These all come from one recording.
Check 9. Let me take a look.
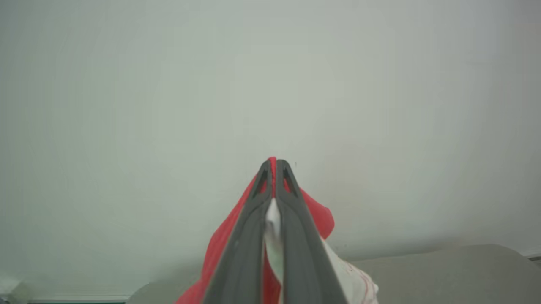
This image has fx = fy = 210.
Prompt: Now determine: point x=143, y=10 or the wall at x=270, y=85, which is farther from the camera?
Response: The wall at x=270, y=85.

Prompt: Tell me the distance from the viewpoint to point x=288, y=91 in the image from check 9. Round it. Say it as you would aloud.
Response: Forty-eight centimetres.

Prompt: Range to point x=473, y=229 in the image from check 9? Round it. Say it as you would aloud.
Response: Seventy-six centimetres.

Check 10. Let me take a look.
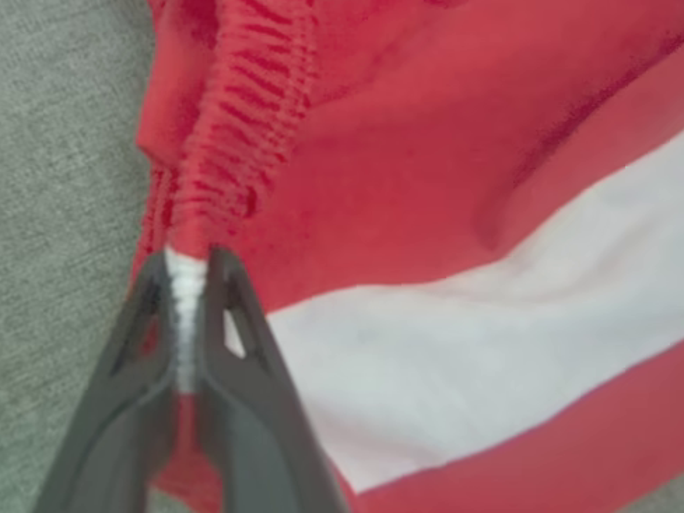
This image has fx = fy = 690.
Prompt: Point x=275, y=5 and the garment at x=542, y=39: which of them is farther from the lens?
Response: The garment at x=542, y=39.

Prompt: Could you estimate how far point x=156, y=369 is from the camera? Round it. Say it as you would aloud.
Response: Eight centimetres.

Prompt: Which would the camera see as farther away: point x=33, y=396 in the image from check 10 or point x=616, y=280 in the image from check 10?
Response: Point x=616, y=280 in the image from check 10.

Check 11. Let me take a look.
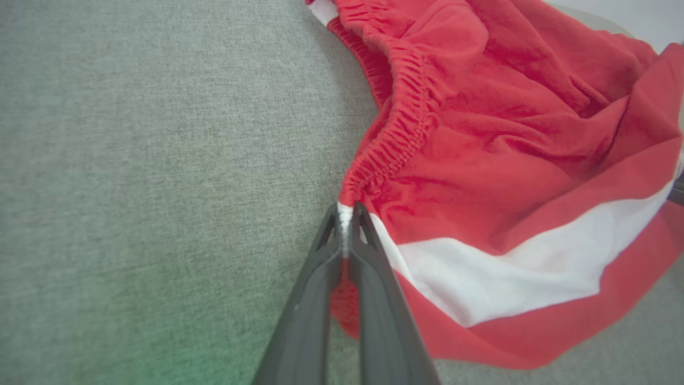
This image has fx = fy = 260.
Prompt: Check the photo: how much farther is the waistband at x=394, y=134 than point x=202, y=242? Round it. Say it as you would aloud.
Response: Two centimetres.

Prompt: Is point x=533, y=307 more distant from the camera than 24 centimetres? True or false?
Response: False.

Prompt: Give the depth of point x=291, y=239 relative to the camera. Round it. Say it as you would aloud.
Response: Ten centimetres.

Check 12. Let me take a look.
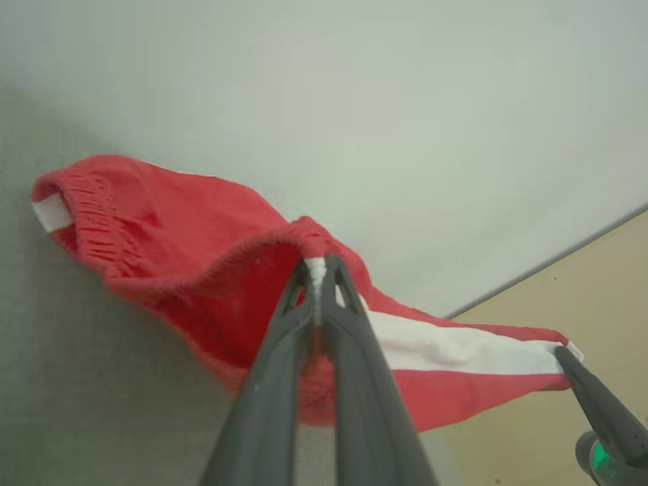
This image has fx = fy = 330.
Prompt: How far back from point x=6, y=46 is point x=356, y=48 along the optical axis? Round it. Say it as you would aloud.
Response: Fourteen centimetres.

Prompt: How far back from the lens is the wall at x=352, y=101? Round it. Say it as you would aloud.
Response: Fifty centimetres.

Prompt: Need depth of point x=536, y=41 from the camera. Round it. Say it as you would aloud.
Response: Fifty-three centimetres.

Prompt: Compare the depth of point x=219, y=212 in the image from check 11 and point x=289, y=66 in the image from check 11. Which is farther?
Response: Point x=289, y=66 in the image from check 11.

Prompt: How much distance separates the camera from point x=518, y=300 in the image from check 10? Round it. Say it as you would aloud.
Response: Thirteen centimetres.

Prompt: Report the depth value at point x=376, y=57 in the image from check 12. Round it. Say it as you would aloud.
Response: Forty-six centimetres.

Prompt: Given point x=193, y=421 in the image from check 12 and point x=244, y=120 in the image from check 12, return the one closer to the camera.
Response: Point x=193, y=421 in the image from check 12.

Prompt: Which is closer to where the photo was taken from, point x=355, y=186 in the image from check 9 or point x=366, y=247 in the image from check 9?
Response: Point x=355, y=186 in the image from check 9.

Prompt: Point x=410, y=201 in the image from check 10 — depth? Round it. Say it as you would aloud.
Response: Fourteen centimetres.

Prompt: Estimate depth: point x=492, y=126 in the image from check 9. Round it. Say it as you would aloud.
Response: Fifty-five centimetres.

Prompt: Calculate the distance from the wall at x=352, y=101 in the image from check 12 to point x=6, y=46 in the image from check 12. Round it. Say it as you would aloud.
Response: Forty-one centimetres.

